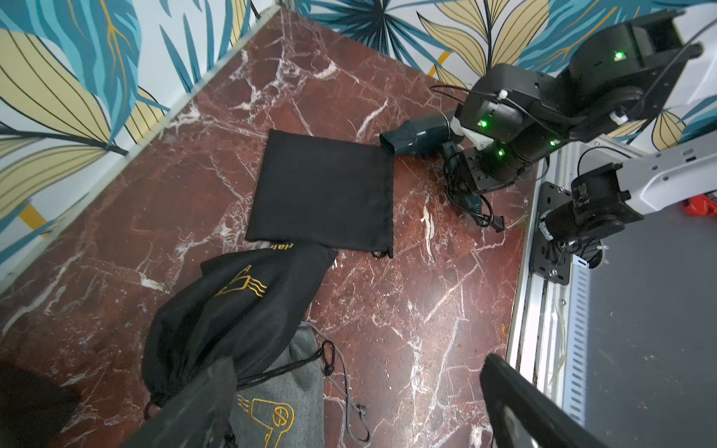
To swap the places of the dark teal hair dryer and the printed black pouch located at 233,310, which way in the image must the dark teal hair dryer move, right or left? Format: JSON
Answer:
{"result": "left"}
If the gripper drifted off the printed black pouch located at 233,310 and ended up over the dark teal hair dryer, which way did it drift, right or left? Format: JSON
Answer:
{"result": "right"}
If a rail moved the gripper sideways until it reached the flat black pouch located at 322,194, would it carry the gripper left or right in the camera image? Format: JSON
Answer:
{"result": "left"}
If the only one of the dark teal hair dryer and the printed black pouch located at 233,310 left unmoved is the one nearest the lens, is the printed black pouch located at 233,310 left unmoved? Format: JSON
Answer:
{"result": "yes"}
